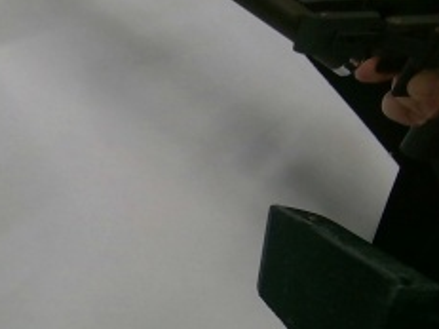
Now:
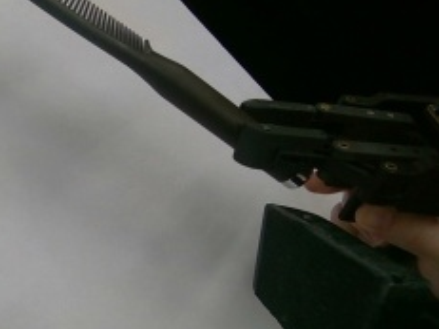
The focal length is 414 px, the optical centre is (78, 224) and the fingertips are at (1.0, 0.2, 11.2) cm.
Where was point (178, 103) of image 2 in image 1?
[241, 0]
